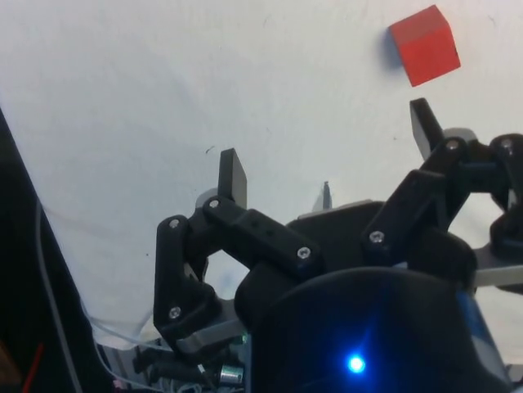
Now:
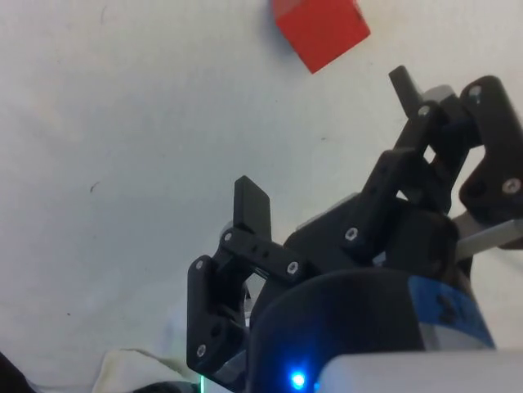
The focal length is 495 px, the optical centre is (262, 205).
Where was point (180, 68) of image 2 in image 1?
[306, 67]
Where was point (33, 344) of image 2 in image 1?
[105, 277]
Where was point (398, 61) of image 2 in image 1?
[464, 89]
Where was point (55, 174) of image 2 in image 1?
[183, 133]
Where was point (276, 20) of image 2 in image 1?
[400, 45]
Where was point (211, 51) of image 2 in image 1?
[333, 59]
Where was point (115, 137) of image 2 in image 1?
[240, 111]
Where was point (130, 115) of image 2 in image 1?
[257, 97]
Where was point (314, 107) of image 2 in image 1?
[394, 113]
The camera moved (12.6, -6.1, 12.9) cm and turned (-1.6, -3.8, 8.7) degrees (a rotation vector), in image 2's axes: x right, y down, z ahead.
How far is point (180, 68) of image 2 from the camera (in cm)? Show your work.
Same point in image 1: (306, 67)
Lens distortion: small
Corrected for the turn = (306, 67) rotated by (1.6, 3.8, -8.7) degrees = (317, 43)
Disparity in x = 317 - 180 = 137 px
Pixels from centre = 317 - 262 = 55 px
Depth = (focal length * move right - pixels from centre * move ahead) / disparity = (495 * 12.6 - 55 * 12.9) / 137 = (6237 - 709.5) / 137 = 5527.5 / 137 = 40.3 cm
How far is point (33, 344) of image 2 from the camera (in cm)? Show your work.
Same point in image 1: (105, 277)
Lens distortion: small
Corrected for the turn = (105, 277) rotated by (1.6, 3.8, -8.7) degrees = (152, 282)
Disparity in x = 152 - 33 = 119 px
Pixels from centre = 152 - 262 = -110 px
Depth = (focal length * move right - pixels from centre * move ahead) / disparity = (495 * 12.6 - (-110) * 12.9) / 119 = (6237 - (-1419)) / 119 = 7656 / 119 = 64.3 cm
